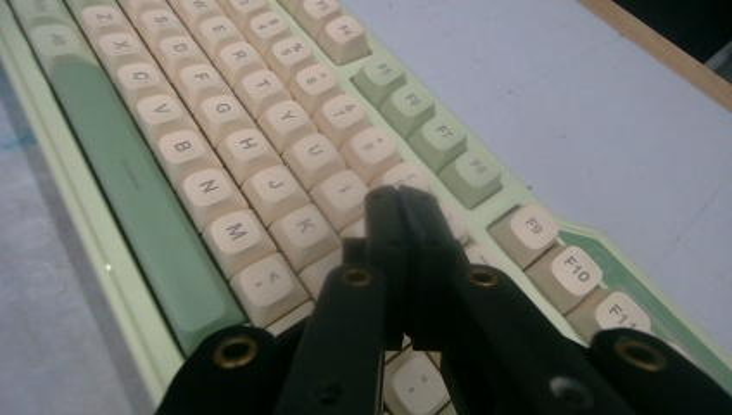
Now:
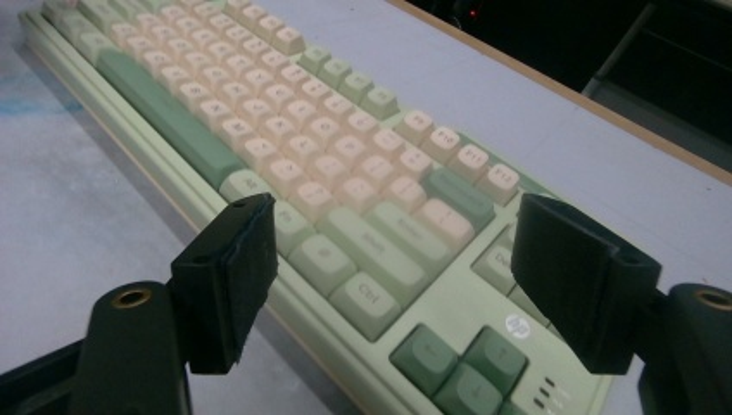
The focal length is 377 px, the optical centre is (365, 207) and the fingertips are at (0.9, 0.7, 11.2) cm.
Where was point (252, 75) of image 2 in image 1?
[278, 112]
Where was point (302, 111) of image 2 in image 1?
[346, 192]
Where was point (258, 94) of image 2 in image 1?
[281, 153]
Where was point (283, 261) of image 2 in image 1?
out of view
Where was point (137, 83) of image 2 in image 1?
[92, 128]
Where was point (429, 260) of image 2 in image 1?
out of view
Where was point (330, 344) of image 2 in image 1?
out of view
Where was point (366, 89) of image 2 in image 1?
[454, 151]
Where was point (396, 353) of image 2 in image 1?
out of view
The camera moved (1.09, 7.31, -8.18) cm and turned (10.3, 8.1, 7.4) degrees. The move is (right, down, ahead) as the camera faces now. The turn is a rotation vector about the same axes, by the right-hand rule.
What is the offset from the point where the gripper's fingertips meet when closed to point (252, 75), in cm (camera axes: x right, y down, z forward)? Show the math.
In image 1: (278, 112)
Lens distortion: small
Without the rotation = (278, 112) rotated by (-10.3, -8.1, -7.4) degrees = (215, 195)
Shift in y = 195 - 75 = 120 px
Pixels from centre = 195 - 207 = -12 px
Depth = (focal length * move down - pixels from centre * move ahead) / shift = (377 * 7.31 - (-12) * (-8.18)) / 120 = (2755.87 - 98.16) / 120 = 2657.71 / 120 = 22.1 cm
Right of the camera = (x - centre x) * depth / focal length = (252 - 365) * 22.1 / 377 = -6.6 cm
Down from the camera = (y - centre y) * depth / focal length = (75 - 207) * 22.1 / 377 = -7.7 cm
Offset = (right, down, depth) - fingertips = (-6.6, -7.7, 22.1) - (0.9, 0.7, 11.2) = (-7.5, -8.4, 10.9) cm
Would the fingertips close on that exact spot? no
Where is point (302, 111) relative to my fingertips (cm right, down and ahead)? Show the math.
In image 1: (346, 192)
Lens distortion: small
Without the rotation = (346, 192) rotated by (-10.3, -8.1, -7.4) degrees = (294, 267)
Shift in y = 267 - 111 = 156 px
Pixels from centre = 267 - 207 = 60 px
Depth = (focal length * move down - pixels from centre * move ahead) / shift = (377 * 7.31 - 60 * (-8.18)) / 156 = (2755.87 - (-490.8)) / 156 = 3246.67 / 156 = 20.8 cm
Right of the camera = (x - centre x) * depth / focal length = (302 - 365) * 20.8 / 377 = -3.5 cm
Down from the camera = (y - centre y) * depth / focal length = (111 - 207) * 20.8 / 377 = -5.3 cm
Offset = (right, down, depth) - fingertips = (-3.5, -5.3, 20.8) - (0.9, 0.7, 11.2) = (-4.4, -6.0, 9.6) cm
Would the fingertips close on that exact spot? no
